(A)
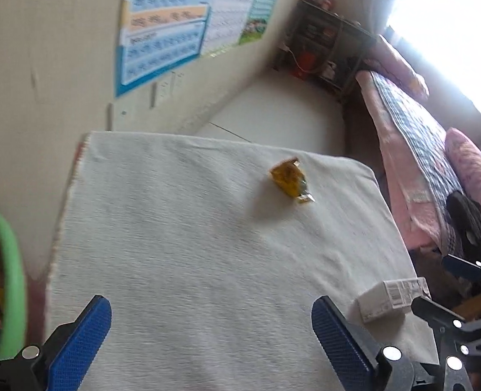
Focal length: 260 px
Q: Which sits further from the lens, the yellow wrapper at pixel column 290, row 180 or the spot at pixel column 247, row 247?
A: yellow wrapper at pixel column 290, row 180
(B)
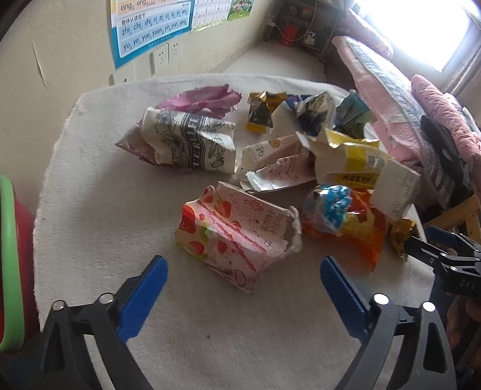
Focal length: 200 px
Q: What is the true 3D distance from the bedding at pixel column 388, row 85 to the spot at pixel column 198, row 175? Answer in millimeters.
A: 767
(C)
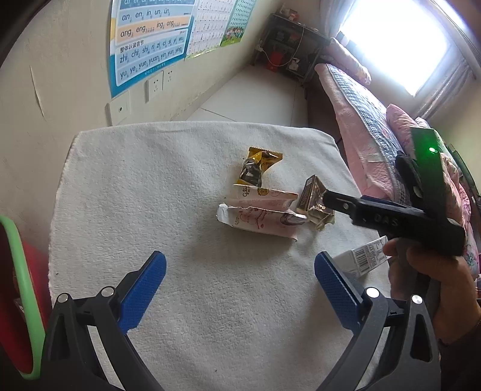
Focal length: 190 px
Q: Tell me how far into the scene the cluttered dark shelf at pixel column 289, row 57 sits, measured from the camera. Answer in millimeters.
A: 1647
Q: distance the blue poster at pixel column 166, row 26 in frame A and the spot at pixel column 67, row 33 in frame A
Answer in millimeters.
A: 302
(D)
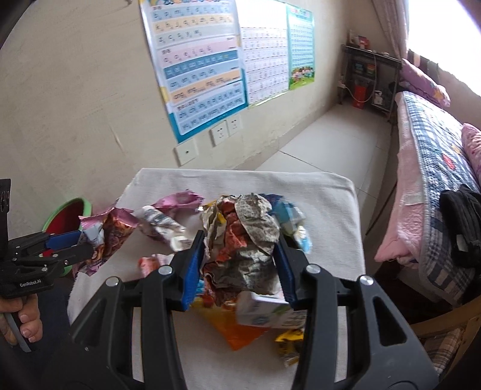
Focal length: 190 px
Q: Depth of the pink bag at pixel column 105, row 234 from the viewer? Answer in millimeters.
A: 162
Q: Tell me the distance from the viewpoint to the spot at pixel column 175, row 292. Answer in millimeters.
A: 67
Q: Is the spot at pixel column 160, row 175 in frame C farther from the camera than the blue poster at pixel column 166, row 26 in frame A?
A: no
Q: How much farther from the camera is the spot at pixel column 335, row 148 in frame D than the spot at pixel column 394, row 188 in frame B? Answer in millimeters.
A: 1052
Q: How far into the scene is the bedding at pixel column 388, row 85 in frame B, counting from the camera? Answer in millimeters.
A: 487
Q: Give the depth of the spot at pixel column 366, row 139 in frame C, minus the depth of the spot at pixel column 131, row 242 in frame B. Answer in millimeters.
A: 361
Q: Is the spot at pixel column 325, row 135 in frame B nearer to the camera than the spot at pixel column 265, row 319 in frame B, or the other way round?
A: spot at pixel column 265, row 319 in frame B
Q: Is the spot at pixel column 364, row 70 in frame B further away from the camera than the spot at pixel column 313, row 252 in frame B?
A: yes
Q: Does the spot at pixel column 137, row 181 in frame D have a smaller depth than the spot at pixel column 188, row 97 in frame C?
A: yes
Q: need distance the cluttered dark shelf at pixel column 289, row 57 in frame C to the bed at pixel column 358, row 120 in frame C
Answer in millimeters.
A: 1750
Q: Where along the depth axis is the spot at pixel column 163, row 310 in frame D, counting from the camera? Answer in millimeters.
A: 50
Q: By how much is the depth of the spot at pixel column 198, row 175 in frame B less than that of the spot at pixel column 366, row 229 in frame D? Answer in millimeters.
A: 535
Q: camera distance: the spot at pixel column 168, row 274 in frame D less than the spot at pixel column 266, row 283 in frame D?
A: yes
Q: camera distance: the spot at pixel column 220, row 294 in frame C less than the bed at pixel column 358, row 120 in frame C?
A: yes
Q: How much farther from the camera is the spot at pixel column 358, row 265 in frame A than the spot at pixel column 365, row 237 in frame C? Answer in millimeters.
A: 49
